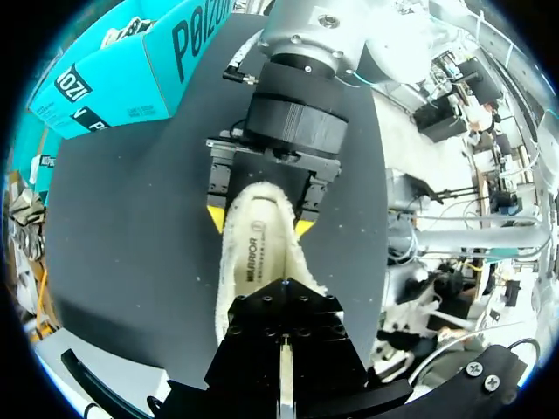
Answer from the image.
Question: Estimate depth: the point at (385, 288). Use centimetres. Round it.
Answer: Estimated at 82 centimetres.

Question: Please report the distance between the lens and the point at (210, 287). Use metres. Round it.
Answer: Estimated at 0.20 metres.

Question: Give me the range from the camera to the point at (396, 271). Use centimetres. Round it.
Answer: 85 centimetres.

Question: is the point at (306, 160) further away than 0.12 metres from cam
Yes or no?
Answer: yes

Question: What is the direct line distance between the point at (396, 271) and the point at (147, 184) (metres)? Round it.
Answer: About 1.10 metres, straight-line.

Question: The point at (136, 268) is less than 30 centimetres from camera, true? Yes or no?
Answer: yes

